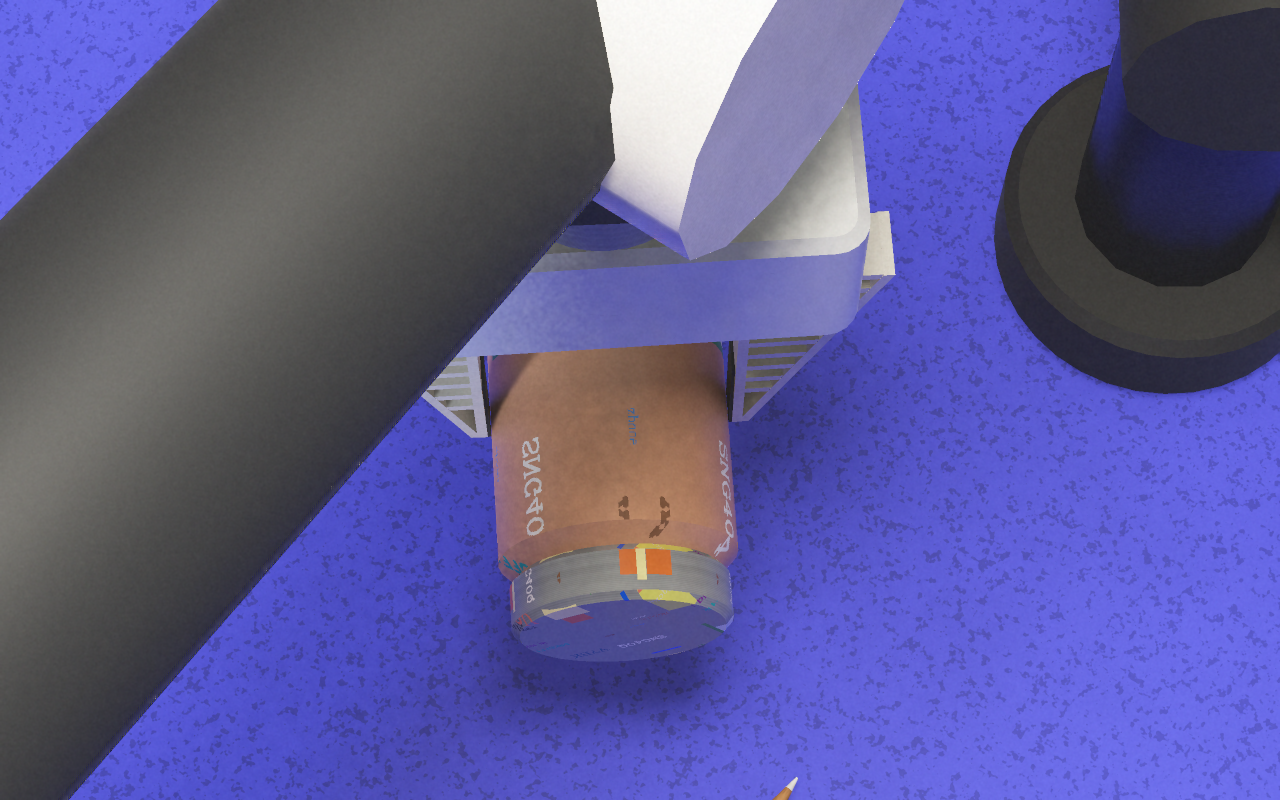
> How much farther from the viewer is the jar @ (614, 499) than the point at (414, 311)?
291 millimetres
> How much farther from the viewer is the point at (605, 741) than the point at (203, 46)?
424 millimetres
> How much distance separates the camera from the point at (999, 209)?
1078 millimetres
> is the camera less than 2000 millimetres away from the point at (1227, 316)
yes
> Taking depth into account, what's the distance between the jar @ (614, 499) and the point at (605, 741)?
161 millimetres
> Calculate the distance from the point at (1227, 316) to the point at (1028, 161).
78 millimetres
